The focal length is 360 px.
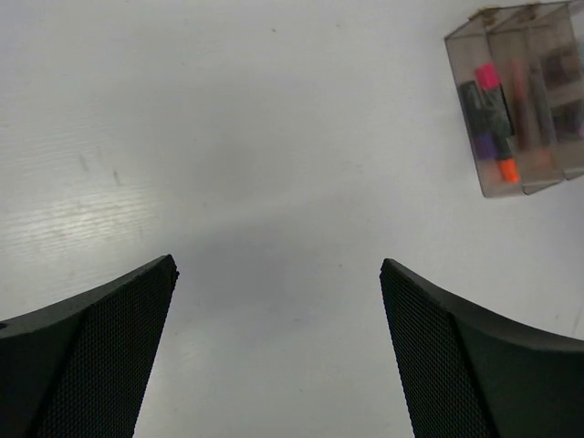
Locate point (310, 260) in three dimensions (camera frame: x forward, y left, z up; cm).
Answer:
(39.3, -2.2, -4.3)

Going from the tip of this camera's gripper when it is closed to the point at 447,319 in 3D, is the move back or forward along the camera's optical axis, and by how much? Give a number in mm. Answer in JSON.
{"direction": "back", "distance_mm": 64}

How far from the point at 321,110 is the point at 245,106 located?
8.8cm

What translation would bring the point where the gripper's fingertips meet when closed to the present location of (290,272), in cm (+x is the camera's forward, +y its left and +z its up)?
(23.5, -0.6, -3.7)

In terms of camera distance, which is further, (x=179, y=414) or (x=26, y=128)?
(x=179, y=414)

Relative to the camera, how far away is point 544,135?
52.8 cm

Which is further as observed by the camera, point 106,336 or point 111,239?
point 111,239

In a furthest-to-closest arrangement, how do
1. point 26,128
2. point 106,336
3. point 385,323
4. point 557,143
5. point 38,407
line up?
point 557,143 > point 385,323 > point 26,128 > point 106,336 > point 38,407

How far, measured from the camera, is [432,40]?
0.459m

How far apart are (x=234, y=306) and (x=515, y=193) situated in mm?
405

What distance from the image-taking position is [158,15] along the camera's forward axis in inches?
13.50

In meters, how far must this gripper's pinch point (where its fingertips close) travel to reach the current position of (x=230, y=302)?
0.229

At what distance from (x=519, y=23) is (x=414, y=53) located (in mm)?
182

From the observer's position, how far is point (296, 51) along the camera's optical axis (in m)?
0.393

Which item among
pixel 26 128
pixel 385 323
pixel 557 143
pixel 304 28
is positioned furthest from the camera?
pixel 557 143

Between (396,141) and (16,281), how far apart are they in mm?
414

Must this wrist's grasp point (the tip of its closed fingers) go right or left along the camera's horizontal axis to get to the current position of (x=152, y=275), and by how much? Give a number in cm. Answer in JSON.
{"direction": "left", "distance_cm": 4.3}

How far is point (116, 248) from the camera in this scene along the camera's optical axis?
1.070ft

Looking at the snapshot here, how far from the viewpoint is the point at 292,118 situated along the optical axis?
38.9 cm

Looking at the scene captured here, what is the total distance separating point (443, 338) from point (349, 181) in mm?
334

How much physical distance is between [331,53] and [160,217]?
10.40 inches

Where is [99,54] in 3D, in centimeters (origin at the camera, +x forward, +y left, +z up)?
(32.4, 17.6, 15.3)

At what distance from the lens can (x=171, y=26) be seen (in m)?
0.347

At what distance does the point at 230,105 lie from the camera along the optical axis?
366 mm

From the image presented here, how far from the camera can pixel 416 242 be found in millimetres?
443

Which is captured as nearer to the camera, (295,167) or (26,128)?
(26,128)

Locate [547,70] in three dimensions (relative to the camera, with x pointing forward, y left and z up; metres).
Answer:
(0.508, -0.369, 0.217)
